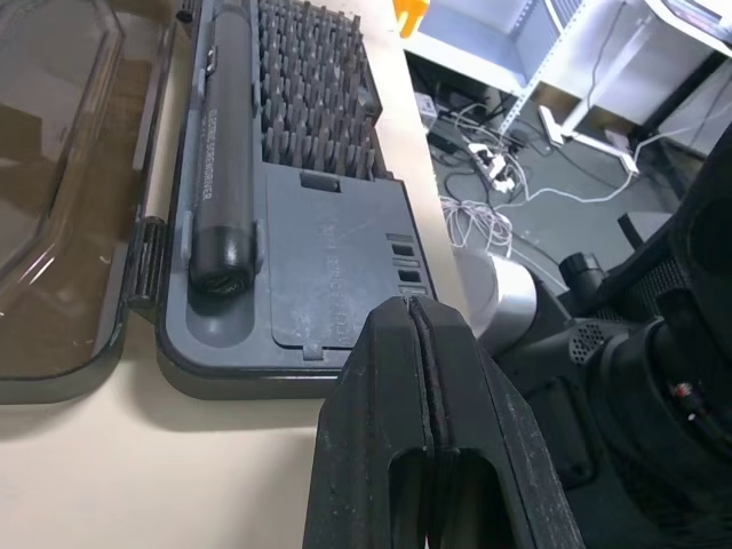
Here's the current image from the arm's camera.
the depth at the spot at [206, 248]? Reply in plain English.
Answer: From the lens, the spot at [206, 248] is about 11.6cm away.
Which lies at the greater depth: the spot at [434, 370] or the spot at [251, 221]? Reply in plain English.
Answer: Between the spot at [434, 370] and the spot at [251, 221], the greater distance from the camera belongs to the spot at [251, 221].
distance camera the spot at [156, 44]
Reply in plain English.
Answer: The spot at [156, 44] has a depth from the camera of 18.5cm.
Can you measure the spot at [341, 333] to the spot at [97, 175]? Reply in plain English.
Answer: The real-world distance between the spot at [341, 333] and the spot at [97, 175] is approximately 9.1cm.
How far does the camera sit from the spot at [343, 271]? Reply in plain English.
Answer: The camera's distance to the spot at [343, 271] comes out to 13.8cm.
